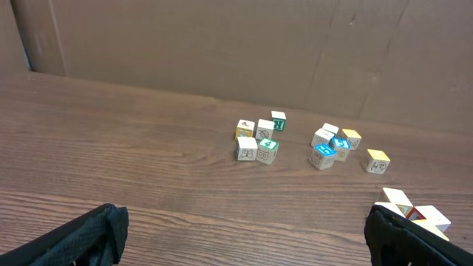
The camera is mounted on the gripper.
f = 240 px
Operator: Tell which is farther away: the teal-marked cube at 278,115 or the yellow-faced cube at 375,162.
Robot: The teal-marked cube.
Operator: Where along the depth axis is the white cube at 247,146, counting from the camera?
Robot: 39 centimetres.
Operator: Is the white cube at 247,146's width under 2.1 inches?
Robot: Yes.
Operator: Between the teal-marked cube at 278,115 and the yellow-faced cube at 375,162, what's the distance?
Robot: 20 centimetres.
